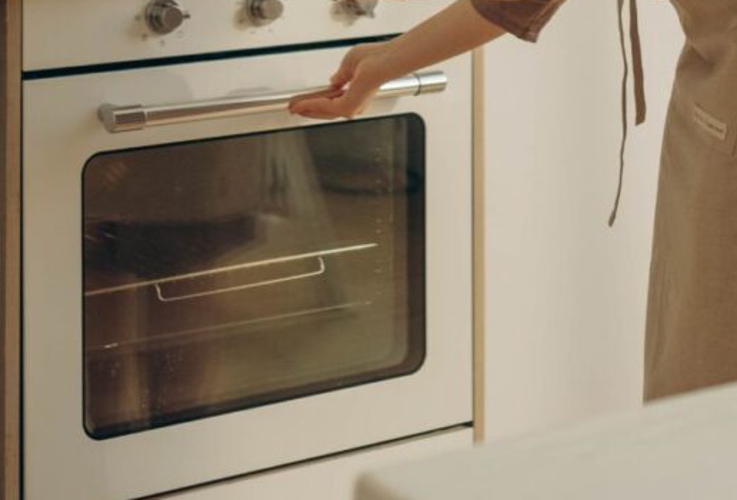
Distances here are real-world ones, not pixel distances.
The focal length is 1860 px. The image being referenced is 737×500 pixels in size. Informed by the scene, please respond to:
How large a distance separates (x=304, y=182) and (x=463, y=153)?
210 millimetres

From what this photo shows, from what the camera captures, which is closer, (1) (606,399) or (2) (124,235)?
(2) (124,235)

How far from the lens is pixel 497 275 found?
2.29 meters

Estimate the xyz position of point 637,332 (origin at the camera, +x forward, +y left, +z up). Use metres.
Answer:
(2.42, -0.35, -0.11)

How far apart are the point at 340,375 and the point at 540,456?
143cm

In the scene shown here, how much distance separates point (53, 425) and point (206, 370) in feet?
0.65

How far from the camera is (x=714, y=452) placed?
2.50ft

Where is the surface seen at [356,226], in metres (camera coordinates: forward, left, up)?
(2.18, 0.01, 0.03)

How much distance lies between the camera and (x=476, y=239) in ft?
7.42

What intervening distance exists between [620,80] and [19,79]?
80cm

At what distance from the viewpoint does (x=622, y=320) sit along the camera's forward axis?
2.40 meters

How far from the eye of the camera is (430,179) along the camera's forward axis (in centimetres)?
221

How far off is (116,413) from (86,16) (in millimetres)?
429

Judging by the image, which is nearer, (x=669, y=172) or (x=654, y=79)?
(x=669, y=172)

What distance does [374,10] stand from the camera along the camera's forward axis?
2133 mm

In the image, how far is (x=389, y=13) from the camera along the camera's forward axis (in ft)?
7.05

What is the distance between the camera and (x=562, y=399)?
2.37 meters

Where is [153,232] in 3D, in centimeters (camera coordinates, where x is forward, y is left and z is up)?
(204, 23, 2)

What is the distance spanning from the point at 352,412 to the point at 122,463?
0.30 m

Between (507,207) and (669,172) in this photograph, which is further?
(507,207)

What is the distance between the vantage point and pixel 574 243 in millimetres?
2346
